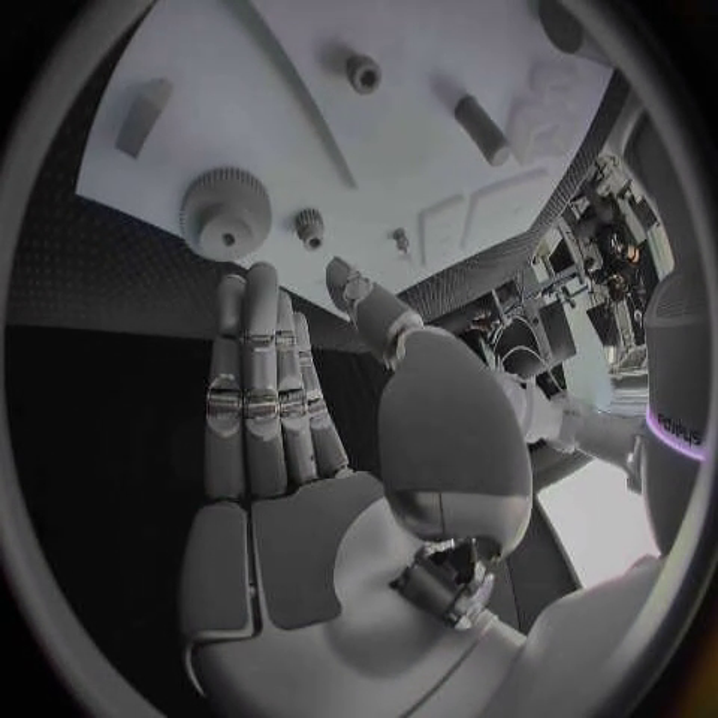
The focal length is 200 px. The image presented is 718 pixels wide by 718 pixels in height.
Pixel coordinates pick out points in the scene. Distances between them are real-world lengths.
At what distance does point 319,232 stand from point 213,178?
0.08 m

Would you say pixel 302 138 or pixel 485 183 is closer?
pixel 302 138

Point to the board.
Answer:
(286, 105)

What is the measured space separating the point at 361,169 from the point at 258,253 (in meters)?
0.10

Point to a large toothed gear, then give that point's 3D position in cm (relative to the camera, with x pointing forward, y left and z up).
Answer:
(226, 217), at (9.2, 7.3, 6.6)

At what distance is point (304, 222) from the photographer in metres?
0.14

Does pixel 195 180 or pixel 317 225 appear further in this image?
pixel 317 225

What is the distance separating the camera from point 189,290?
0.15m

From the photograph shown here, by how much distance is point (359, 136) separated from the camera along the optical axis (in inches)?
3.36

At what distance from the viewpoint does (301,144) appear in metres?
0.09

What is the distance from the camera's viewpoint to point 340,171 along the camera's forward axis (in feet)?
0.37

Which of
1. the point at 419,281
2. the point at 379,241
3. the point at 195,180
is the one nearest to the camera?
the point at 195,180

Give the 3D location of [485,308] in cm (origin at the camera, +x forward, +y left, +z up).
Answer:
(124.5, -94.7, 28.9)

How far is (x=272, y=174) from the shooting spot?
0.323ft

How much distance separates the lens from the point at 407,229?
0.20 m

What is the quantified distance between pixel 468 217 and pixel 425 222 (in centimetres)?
6.4

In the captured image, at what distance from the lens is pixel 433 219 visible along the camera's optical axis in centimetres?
17.9

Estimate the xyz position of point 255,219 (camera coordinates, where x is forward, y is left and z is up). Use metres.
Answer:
(0.107, 0.062, 0.071)

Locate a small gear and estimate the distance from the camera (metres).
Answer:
(310, 228), 0.134 metres

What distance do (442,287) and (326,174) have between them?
37.1 cm
